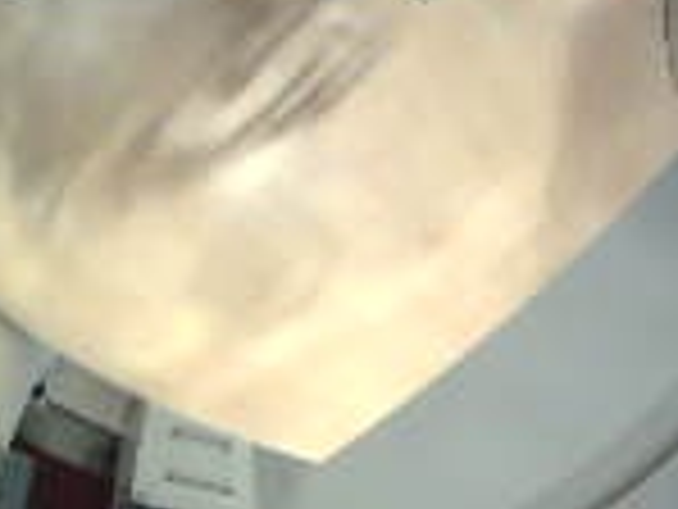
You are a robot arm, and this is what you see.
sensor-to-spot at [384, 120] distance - 19.2cm.
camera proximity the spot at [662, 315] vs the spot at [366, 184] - The spot at [366, 184].
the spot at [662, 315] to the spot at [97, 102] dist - 86.6cm.
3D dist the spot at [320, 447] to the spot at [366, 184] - 28.7cm.
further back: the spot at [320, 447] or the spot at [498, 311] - The spot at [320, 447].
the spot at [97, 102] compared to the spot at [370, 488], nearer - The spot at [97, 102].
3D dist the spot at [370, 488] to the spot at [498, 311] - 75.5cm.
